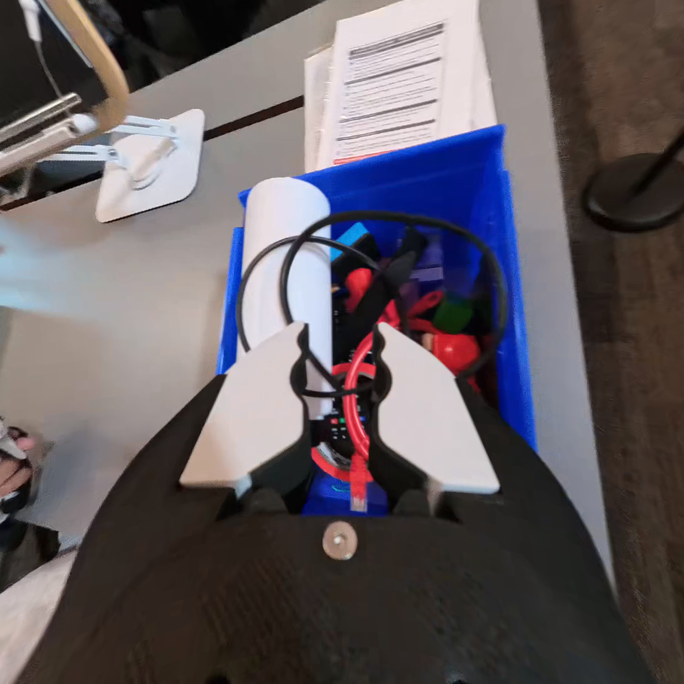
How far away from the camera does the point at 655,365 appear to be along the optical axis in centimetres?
77.2

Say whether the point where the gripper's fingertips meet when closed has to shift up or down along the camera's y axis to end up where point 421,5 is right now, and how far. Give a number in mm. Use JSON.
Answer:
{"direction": "up", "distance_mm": 410}

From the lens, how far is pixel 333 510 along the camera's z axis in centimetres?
25.1

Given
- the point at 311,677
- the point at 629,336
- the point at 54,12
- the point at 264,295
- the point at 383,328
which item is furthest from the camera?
the point at 629,336

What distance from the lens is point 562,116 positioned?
38.06 inches

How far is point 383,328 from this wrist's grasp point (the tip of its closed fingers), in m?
0.030

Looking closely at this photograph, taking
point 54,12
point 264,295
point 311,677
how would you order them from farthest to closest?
point 54,12
point 264,295
point 311,677

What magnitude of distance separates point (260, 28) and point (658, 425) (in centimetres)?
243.0

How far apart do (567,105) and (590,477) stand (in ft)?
4.278

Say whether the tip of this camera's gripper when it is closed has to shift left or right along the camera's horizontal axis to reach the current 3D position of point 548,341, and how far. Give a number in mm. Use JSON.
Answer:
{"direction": "right", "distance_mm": 176}

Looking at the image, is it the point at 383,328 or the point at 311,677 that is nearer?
the point at 311,677

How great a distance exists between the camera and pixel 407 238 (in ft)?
0.759

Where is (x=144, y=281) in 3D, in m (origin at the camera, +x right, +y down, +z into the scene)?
(-0.300, -0.092, 0.436)

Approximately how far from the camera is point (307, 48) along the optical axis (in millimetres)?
414

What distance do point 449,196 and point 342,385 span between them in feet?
0.599

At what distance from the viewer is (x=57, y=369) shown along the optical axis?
0.466m

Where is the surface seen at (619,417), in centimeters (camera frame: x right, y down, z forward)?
(75.1, 20.5, 77.7)

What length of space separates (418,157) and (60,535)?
2.531 ft

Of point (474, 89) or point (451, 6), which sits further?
point (451, 6)

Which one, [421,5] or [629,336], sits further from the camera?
[629,336]

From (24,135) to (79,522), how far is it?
48.3cm

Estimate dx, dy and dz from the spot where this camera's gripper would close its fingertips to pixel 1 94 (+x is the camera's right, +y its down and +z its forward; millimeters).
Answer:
(-357, -252, 156)

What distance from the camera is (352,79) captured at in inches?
14.62

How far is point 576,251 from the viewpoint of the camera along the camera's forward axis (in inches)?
34.93

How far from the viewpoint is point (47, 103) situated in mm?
301

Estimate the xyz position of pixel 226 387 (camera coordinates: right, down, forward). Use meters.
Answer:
(-0.036, 0.014, 0.089)

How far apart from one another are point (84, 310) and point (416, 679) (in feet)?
2.040
